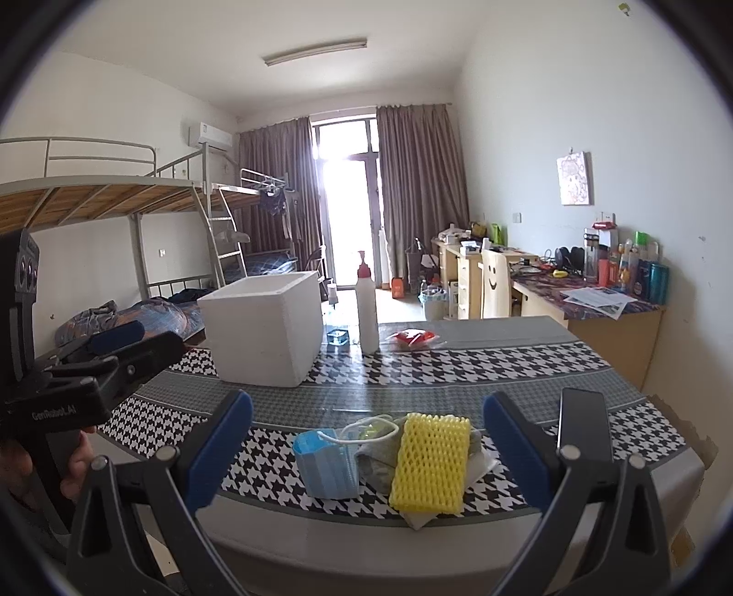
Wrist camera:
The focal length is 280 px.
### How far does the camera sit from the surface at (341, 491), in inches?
roughly 8.6 in

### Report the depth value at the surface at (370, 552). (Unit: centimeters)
roughly 16.8 cm

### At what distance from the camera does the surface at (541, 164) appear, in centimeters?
roughly 141.2 cm

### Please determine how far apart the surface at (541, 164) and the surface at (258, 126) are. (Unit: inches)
roughly 153.1 in

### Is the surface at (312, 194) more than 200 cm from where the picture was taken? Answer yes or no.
yes

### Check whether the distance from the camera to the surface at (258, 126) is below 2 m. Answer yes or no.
no

